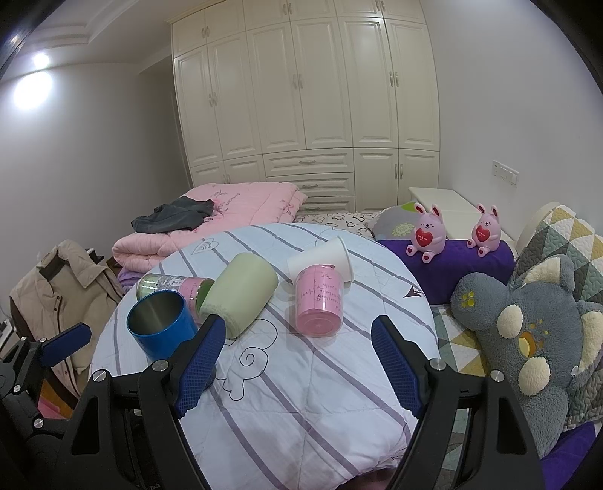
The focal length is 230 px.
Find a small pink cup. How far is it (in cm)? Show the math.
Pixel: (319, 285)
Endpoints: (319, 264), (319, 336)
Apparent size = 336 - 264 = 72 px
Actual size: about 8.9 cm
Depth = focal length * actual size / apparent size = 230 * 8.9 / 72 = 28.4 cm
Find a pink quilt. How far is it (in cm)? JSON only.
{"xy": [256, 203], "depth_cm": 128.7}
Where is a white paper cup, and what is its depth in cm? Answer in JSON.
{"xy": [334, 252], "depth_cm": 32.1}
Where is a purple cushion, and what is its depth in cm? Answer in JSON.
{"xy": [438, 278], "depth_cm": 63.6}
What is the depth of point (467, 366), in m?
0.483
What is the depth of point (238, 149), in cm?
192.9
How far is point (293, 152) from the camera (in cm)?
188.4
